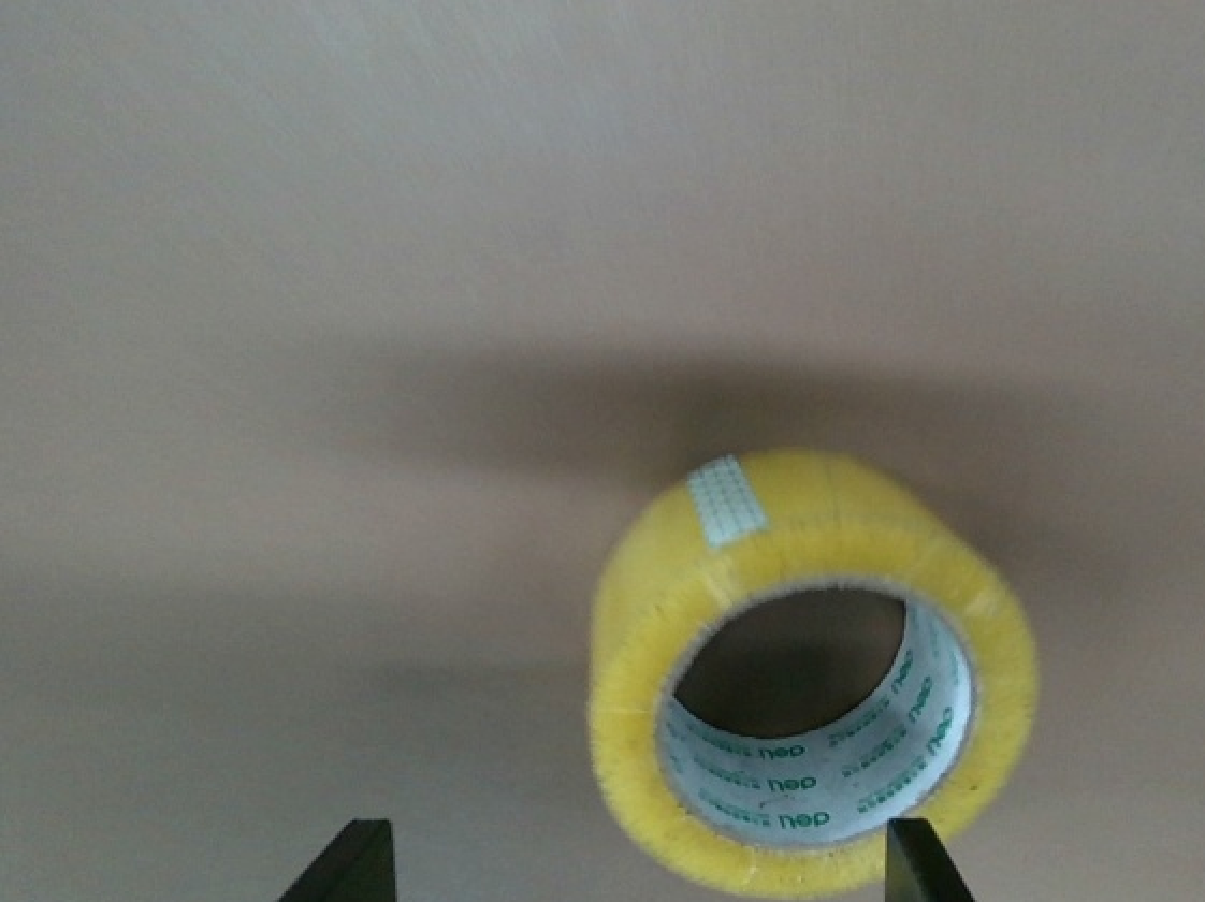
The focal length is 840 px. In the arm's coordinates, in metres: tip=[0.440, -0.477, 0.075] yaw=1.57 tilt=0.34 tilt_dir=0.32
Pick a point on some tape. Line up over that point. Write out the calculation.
Tape: at (752, 812)
Spot straight below the gripper: (635, 753)
Error right in the image ≈ 0.029 m
Error up in the image ≈ -0.031 m
Image right, in the arm's axes = (cos(yaw), sin(yaw)) = (cos(1.57), sin(1.57)) = (0.001, 1.000)
Image up, in the arm's axes = (-sin(yaw), cos(yaw)) = (-1.000, 0.001)
Move = error right · image right + error up · image up = 0.029 · (0.001, 1.000) + (-0.031) · (-1.000, 0.001) = (0.031, 0.029) m
New position = tip + move = (0.440, -0.477) + (0.031, 0.029) = (0.471, -0.448) m
Distance to move = √(0.031² + 0.029²) = 0.042 m
Lined up already (within 0.02 m)? 0.042 ≥ 0.02, so no
